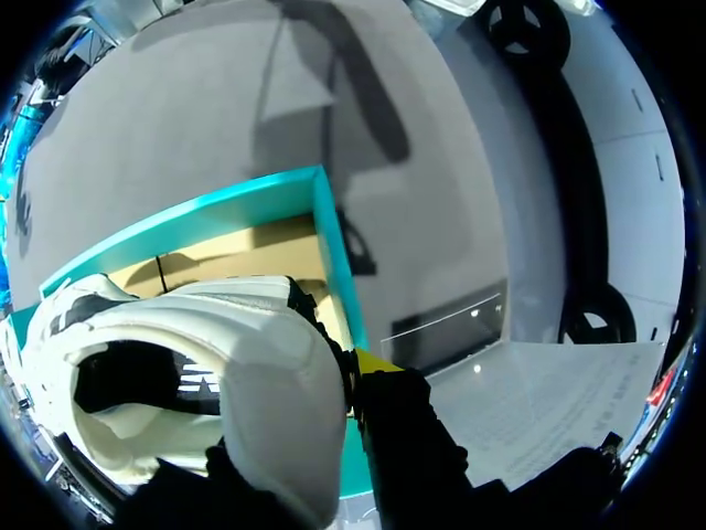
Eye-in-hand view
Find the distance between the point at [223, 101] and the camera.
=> Roughly 229 mm.
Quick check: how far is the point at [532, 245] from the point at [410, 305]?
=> Roughly 269 mm.
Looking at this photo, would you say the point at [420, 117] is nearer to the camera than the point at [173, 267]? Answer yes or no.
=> No.
